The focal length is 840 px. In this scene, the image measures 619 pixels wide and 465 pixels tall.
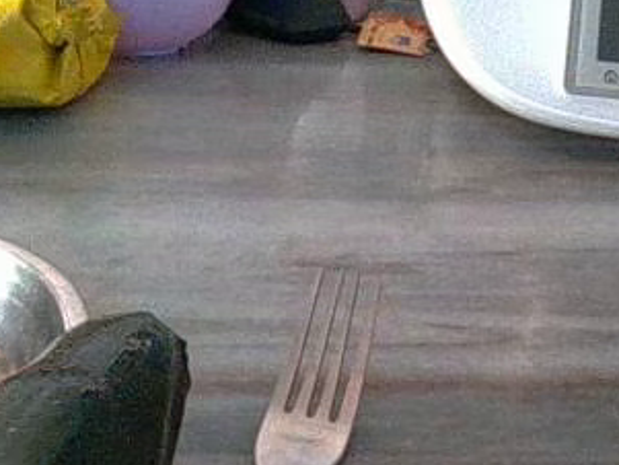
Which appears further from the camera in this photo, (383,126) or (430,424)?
(383,126)

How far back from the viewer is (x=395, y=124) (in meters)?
0.454

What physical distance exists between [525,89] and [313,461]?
25.3cm

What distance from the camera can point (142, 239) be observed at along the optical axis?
0.320 m

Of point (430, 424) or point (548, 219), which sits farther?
point (548, 219)

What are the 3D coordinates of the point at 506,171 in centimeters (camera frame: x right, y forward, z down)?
(9.5, 39.7, -2.9)

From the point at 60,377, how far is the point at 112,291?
0.209m

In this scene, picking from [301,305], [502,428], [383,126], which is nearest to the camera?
[502,428]

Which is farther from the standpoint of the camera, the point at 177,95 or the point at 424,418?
the point at 177,95

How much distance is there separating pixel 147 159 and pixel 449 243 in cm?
15.0

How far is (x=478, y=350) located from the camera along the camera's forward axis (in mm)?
254

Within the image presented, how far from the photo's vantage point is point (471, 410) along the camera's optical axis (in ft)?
0.746

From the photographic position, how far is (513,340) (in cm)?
26.1

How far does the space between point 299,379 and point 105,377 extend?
0.162m

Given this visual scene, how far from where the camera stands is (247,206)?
35.0 cm

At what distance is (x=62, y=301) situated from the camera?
0.219 meters

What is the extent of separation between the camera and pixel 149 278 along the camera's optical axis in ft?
0.962

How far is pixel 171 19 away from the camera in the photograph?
1.742 ft

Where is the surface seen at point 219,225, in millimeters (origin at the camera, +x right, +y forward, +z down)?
(-35, 333, -2)

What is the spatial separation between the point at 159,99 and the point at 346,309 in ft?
0.783

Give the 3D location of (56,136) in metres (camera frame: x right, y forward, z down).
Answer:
(-0.119, 0.416, -0.044)

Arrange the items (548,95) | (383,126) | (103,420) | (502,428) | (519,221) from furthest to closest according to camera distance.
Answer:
(383,126) → (548,95) → (519,221) → (502,428) → (103,420)
